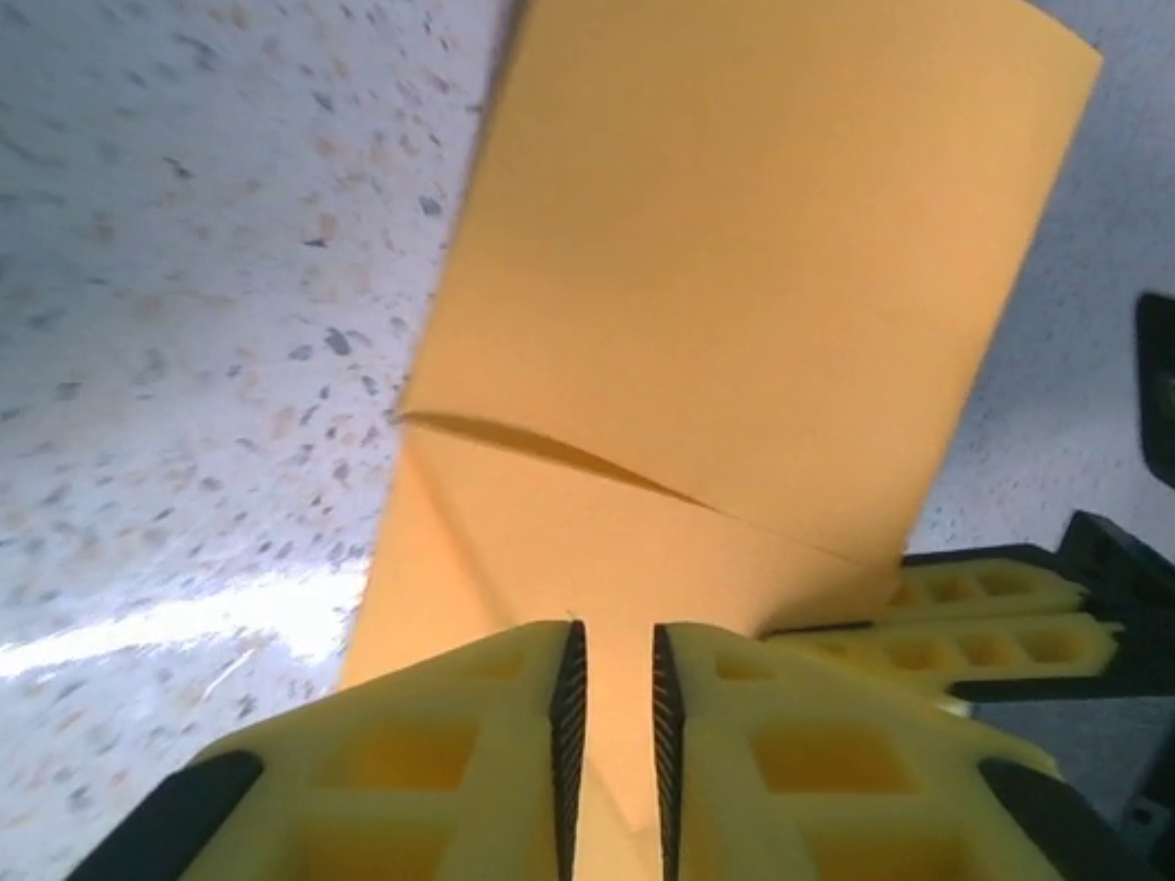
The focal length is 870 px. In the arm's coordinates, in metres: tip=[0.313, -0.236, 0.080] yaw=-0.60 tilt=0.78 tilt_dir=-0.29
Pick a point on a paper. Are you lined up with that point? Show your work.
Paper: at (762, 259)
Going straight down, the gripper lands at: (338, 479)
Offset right in the image: about 0.065 m
Offset up in the image: about 0.033 m
Image right, in the arm's axes = (cos(yaw), sin(yaw)) = (cos(-0.60), sin(-0.60)) = (0.825, -0.565)
Image up, in the arm's axes = (-sin(yaw), cos(yaw)) = (0.565, 0.825)
Move = offset right * image right + offset up * image up = 0.065 * (0.825, -0.565) + 0.033 * (0.565, 0.825) = (0.072, -0.010) m
New position = tip + move = (0.313, -0.236) + (0.072, -0.010) = (0.385, -0.246) m
Distance to move = sqrt(0.072^2 + (-0.010)^2) = 0.073 m
Lined up (within 0.02 m)? 0.073 >= 0.02, so no
